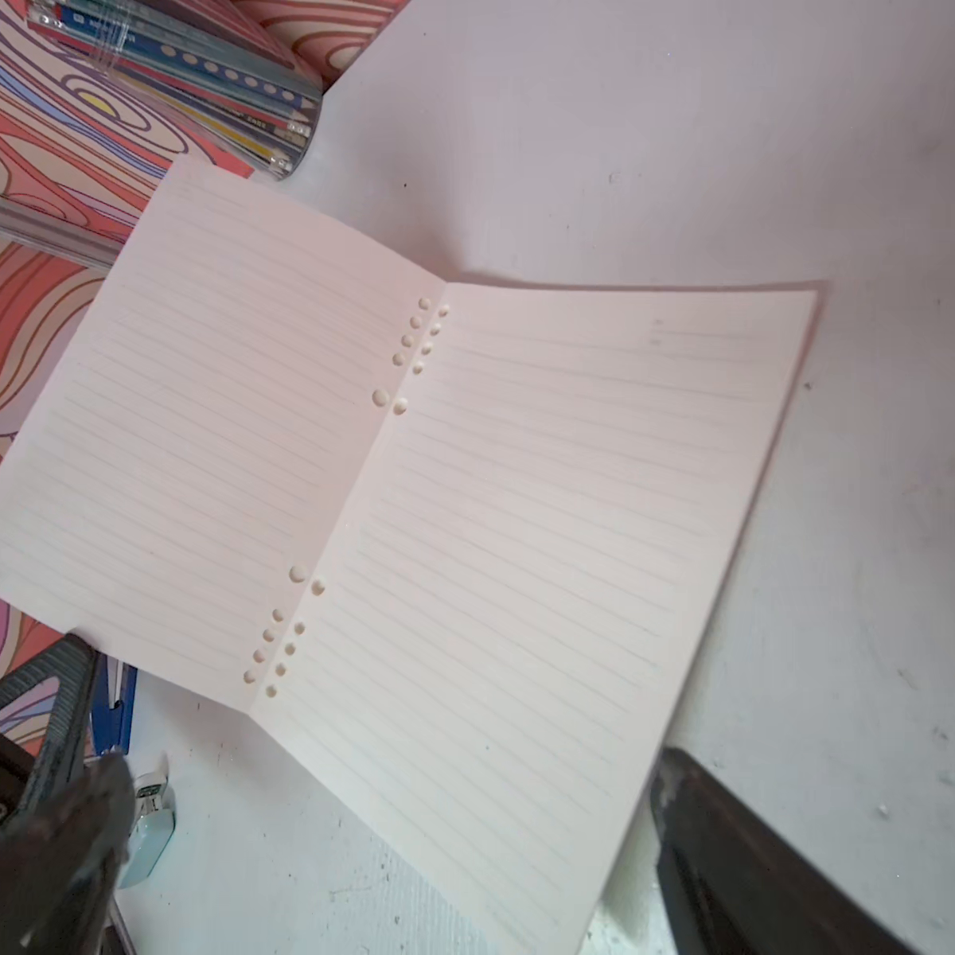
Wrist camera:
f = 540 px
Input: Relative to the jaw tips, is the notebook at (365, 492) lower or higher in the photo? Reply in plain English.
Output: The notebook at (365, 492) is higher in the photo.
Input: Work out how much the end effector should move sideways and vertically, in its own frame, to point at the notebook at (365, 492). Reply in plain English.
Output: It's 2.0 centimetres left and 4.1 centimetres down in the gripper's frame.
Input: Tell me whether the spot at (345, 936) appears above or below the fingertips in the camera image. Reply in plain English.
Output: In the camera image, the spot at (345, 936) is below the fingertips.
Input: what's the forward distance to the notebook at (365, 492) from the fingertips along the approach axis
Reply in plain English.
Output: I'd say 18.0 centimetres.
